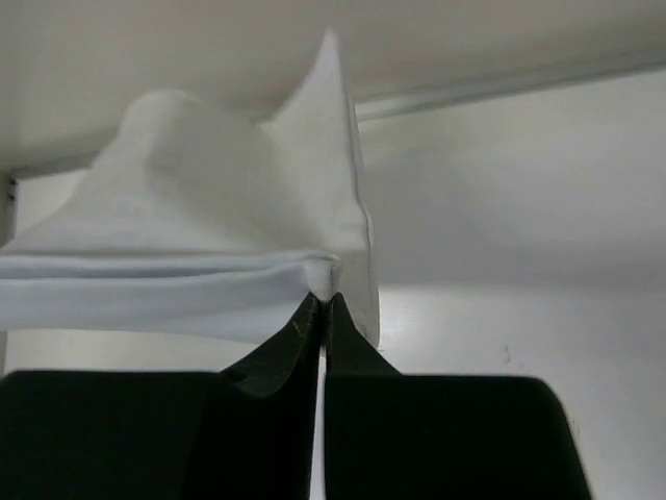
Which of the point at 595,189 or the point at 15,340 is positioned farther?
the point at 15,340

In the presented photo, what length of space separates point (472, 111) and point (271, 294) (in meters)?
0.410

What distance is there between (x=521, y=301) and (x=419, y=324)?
0.114 m

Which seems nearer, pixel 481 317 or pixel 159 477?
pixel 159 477

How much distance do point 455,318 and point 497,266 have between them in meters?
0.075

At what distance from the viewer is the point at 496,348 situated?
44.2 centimetres

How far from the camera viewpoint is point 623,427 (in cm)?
39.6

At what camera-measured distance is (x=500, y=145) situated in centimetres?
46.4

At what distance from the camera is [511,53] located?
434 millimetres

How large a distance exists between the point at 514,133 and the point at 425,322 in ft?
0.779

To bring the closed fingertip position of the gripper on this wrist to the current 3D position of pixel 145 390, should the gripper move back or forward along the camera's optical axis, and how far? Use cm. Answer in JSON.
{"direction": "back", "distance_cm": 11.6}

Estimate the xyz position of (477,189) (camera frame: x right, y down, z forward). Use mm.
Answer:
(154, -66, 467)

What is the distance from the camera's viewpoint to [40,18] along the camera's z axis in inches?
13.71

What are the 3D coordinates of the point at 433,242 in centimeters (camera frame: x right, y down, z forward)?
(10.6, -0.6, 47.8)

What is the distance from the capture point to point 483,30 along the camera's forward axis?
15.43 inches

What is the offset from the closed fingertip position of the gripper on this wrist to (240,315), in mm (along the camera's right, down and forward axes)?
(-36, 9, 19)

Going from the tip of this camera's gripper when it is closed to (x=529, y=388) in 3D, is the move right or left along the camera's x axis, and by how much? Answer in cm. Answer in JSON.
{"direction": "right", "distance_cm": 2.1}

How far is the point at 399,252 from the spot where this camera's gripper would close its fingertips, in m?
0.349

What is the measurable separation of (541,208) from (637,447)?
0.250 metres

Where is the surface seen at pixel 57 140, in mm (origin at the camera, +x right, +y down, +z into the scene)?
(-434, -163, 616)

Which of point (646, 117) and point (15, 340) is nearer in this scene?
point (646, 117)

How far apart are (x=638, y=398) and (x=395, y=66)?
1.381ft

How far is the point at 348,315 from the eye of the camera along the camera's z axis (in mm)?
120

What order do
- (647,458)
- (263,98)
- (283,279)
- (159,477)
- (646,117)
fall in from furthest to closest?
(263,98)
(646,117)
(647,458)
(283,279)
(159,477)

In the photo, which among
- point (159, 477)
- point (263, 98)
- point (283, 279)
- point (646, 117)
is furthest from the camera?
point (263, 98)

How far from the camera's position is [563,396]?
0.416 m

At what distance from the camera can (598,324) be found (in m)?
0.413
